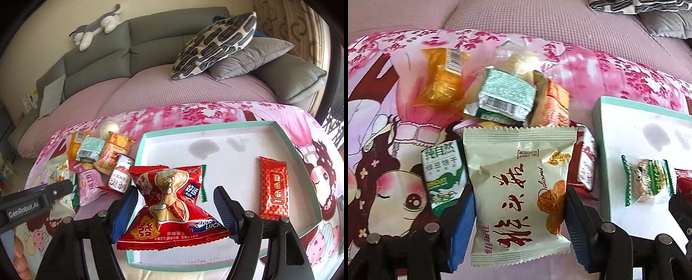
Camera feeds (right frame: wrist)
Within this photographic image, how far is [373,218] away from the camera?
17.6 cm

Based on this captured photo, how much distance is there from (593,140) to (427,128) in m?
0.20

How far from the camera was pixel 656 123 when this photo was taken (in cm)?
26.7

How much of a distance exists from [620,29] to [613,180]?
36.4 cm

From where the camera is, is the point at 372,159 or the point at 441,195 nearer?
the point at 441,195

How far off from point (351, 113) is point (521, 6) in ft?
1.32

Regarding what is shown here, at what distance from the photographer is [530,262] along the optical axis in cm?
17.5

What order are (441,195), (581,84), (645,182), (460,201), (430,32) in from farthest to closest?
(430,32) > (581,84) > (645,182) > (441,195) > (460,201)

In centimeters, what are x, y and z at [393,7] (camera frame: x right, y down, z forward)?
(-37.5, -39.4, 41.4)

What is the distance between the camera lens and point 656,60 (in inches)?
14.04

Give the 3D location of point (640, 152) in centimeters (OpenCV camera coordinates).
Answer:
(16.6, 1.7, 24.1)

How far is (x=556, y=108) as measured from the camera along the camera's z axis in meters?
0.22

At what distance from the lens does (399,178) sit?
201mm

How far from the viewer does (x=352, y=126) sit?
20.8 cm

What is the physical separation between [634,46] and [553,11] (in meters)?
0.20

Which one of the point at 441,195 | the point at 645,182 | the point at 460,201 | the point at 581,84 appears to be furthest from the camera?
the point at 581,84

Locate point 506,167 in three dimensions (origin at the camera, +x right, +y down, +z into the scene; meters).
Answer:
(-0.008, 0.015, 0.111)

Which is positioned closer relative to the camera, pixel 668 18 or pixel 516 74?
pixel 516 74

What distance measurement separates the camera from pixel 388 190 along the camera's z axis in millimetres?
193

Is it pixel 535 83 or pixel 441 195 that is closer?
pixel 441 195

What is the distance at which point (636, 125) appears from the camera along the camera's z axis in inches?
10.24

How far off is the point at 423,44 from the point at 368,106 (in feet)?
0.51

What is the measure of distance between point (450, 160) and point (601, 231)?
160 millimetres
